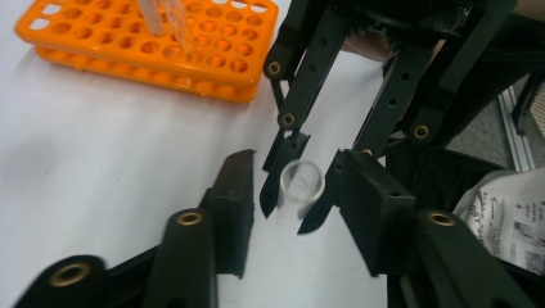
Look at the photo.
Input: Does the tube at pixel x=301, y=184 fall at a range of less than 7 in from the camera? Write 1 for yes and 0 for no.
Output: 1
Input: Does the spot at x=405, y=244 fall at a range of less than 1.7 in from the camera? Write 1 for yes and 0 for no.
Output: 0
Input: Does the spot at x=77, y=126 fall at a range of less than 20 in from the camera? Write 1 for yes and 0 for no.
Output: 1
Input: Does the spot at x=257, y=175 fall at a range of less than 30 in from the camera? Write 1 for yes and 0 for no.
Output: 1
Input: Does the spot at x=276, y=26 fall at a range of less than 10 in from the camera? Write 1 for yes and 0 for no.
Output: 0
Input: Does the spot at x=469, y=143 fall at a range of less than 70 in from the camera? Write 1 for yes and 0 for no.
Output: 1
